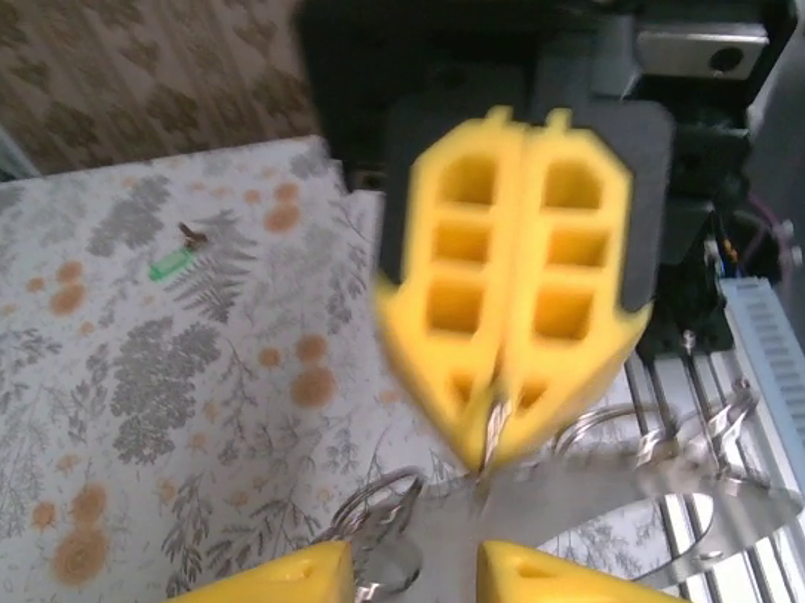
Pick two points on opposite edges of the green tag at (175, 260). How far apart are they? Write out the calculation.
Physical size: about 4.9 cm
Edges: (150, 275), (192, 251)
Size in the image = sqrt((192 - 150)^2 + (275 - 251)^2) = 48 px
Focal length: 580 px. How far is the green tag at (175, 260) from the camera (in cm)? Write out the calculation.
Distance from the camera = focal length * physical size / size in the image = 580 * 4.9 / 48 = 59.2 cm
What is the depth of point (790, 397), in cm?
42.1
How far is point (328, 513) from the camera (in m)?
0.430
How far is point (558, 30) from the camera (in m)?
0.111
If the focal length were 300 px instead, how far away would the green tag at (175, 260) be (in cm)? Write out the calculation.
Distance from the camera = focal length * physical size / size in the image = 300 * 4.9 / 48 = 30.6 cm
